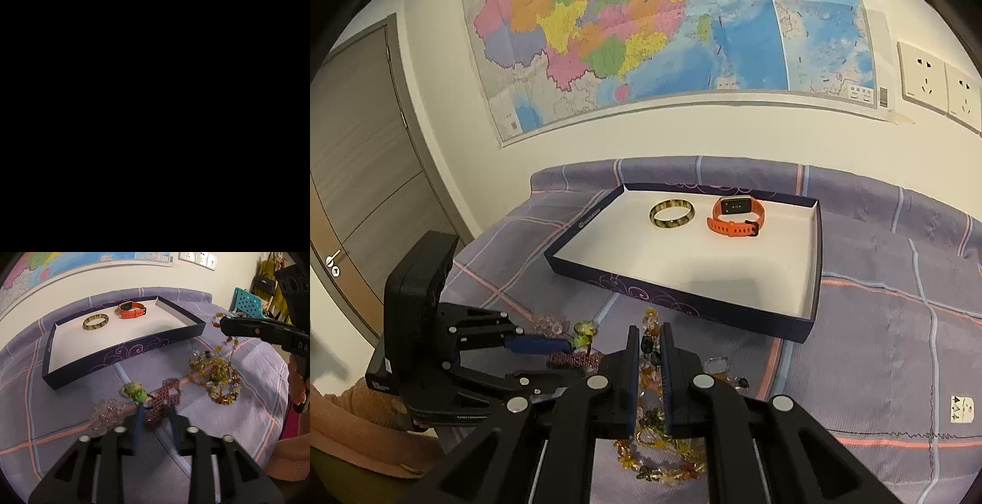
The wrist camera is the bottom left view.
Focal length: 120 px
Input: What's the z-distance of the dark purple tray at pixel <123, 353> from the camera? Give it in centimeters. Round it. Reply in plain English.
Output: I'd estimate 16 cm.
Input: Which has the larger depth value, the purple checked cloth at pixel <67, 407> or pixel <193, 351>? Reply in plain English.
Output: My answer is pixel <193, 351>.
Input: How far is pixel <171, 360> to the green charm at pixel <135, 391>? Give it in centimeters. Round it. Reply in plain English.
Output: Approximately 8 cm.
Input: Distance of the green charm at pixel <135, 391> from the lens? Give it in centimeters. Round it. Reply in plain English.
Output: It's roughly 13 cm from the lens.
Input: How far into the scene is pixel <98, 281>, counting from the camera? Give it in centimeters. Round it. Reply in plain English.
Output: That's 24 cm.
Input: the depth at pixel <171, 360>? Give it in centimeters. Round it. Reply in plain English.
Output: About 18 cm from the camera.
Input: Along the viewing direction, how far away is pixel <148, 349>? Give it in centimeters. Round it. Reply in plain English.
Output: Looks like 18 cm.
